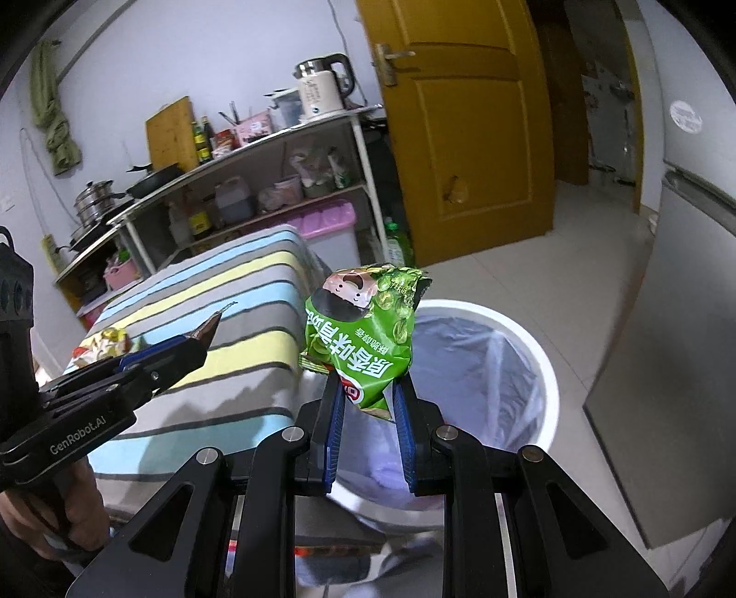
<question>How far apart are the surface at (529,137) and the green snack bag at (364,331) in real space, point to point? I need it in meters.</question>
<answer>About 1.411 m.</answer>
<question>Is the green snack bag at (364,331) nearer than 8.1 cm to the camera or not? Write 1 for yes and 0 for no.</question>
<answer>0</answer>
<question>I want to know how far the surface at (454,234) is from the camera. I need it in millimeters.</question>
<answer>It's 1216 mm away.</answer>
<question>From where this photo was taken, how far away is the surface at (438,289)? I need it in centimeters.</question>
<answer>The camera is 115.6 cm from the surface at (438,289).</answer>
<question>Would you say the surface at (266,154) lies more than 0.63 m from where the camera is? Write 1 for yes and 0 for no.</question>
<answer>1</answer>
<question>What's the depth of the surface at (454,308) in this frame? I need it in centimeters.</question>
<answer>I'd estimate 31.6 cm.</answer>
